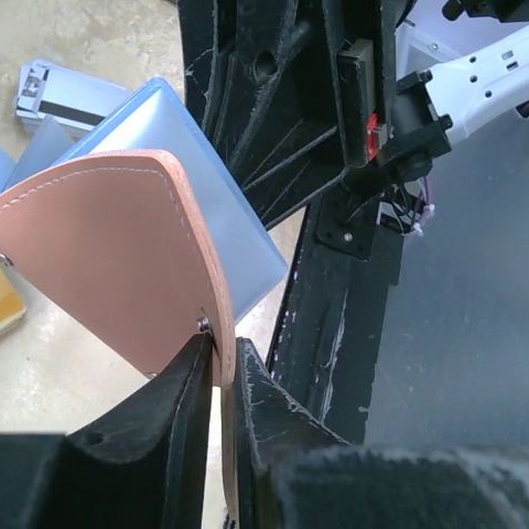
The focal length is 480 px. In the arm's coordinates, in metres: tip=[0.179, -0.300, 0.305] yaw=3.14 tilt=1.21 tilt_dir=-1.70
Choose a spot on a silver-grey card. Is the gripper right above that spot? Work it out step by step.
Silver-grey card: at (62, 98)
Spot straight below the gripper: (125, 405)
Gap right in the picture ≈ -0.083 m
Gap up in the picture ≈ 0.266 m
Picture right, in the arm's axes = (cos(yaw), sin(yaw)) = (cos(3.14), sin(3.14)) = (-1.000, 0.002)
Picture up, in the arm's axes = (-sin(yaw), cos(yaw)) = (-0.002, -1.000)
Move = gap right * picture right + gap up * picture up = -0.083 * (-1.000, 0.002) + 0.266 * (-0.002, -1.000) = (0.082, -0.266) m
Target = tip + move = (0.179, -0.300) + (0.082, -0.266) = (0.261, -0.566) m
Distance to move = sqrt(0.082^2 + (-0.266)^2) = 0.278 m
Lined up (within 0.02 m)? 0.278 >= 0.02, so no
